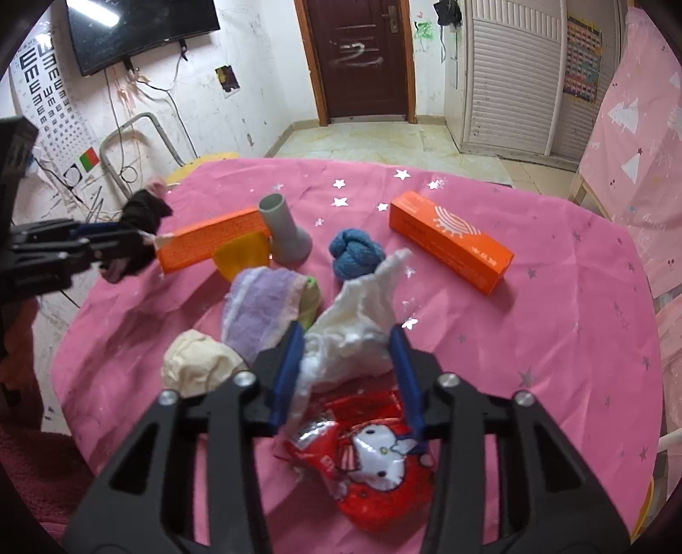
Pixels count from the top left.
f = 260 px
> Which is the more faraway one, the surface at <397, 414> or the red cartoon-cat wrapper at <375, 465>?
My answer is the surface at <397, 414>.
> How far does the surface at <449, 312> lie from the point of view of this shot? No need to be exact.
The surface at <449, 312> sits about 6 inches away.
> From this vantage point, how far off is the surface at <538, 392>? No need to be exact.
4 inches from the camera.
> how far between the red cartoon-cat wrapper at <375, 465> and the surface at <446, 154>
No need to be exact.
I get 78 inches.
